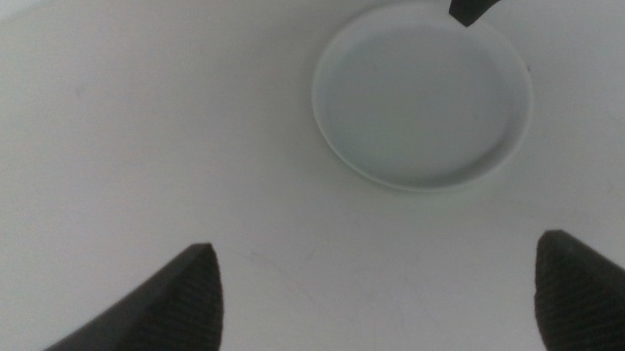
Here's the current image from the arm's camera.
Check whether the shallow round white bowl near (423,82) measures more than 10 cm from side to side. yes
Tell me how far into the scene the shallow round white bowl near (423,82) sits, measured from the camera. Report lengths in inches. 19.2 in
